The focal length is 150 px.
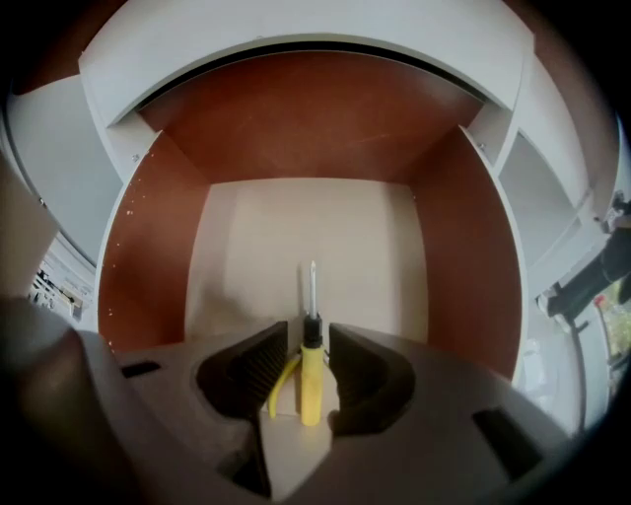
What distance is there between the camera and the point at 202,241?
0.537ft

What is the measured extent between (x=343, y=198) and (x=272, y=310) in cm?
14.5

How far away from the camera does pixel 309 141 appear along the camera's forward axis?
129mm

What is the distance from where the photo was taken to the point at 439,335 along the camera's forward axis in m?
0.103

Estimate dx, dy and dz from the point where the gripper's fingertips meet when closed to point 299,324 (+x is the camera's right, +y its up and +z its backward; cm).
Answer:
(-0.4, -1.8, -3.1)

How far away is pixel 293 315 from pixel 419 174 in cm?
21.0

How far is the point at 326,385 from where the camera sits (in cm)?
11.8

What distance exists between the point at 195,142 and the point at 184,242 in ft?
0.373

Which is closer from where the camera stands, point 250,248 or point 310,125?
point 310,125

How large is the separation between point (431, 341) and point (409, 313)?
0.038m

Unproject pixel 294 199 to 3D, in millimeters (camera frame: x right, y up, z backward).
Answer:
(-18, 62, -169)

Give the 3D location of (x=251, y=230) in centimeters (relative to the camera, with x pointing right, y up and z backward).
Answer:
(-6.6, 2.6, -16.3)

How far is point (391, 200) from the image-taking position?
16.1cm

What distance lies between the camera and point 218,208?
0.173 metres

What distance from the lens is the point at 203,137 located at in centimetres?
11.0

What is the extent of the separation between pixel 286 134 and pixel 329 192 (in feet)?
0.260

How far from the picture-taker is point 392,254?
14.8 cm

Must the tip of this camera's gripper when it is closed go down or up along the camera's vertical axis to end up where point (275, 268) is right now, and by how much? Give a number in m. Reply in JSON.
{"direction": "up", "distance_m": 0.036}

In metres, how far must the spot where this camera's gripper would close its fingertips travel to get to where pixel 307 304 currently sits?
0.036

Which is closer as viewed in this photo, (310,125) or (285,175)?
(310,125)

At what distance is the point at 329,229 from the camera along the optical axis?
15.9 cm

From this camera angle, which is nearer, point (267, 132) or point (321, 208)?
point (267, 132)

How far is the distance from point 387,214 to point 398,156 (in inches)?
2.62

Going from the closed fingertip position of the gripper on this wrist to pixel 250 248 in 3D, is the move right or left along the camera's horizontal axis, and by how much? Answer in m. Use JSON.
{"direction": "left", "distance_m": 0.058}

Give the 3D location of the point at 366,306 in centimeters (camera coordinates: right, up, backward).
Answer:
(5.6, -5.3, -13.8)
